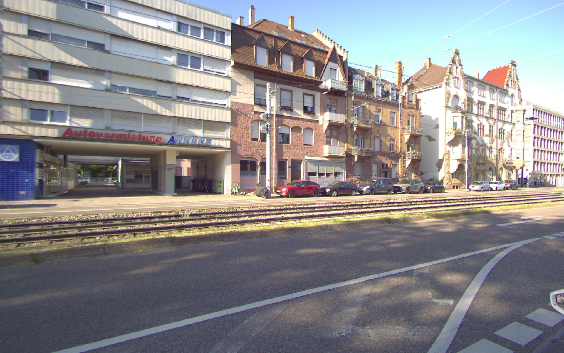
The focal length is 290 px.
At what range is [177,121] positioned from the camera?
24.8 m

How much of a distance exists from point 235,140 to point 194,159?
10913 mm

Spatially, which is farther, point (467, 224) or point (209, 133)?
point (209, 133)

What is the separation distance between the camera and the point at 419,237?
7229mm

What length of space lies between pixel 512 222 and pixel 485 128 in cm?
5328

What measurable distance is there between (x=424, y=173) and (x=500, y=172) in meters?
21.5

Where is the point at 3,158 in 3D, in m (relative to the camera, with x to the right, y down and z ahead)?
(-18.35, -1.24, 18.91)

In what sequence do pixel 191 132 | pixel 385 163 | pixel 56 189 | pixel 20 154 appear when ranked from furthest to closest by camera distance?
1. pixel 385 163
2. pixel 56 189
3. pixel 191 132
4. pixel 20 154

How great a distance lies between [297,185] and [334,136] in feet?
36.5

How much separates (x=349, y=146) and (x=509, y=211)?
23122 millimetres

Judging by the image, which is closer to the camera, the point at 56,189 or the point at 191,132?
the point at 191,132

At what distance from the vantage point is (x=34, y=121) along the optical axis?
64.7ft

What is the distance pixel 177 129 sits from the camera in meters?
24.8

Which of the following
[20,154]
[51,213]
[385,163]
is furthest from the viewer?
[385,163]

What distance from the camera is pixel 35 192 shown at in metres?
20.4

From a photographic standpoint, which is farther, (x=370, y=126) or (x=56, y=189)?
(x=370, y=126)

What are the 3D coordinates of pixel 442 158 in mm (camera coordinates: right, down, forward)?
(24931, -3064, 45530)

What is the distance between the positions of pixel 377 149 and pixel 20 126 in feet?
115

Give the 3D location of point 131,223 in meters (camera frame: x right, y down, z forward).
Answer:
(-5.53, 1.55, 10.49)

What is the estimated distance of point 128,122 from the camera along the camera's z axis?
74.9ft

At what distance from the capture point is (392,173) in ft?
131

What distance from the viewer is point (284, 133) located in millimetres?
30947

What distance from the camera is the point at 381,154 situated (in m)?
38.4
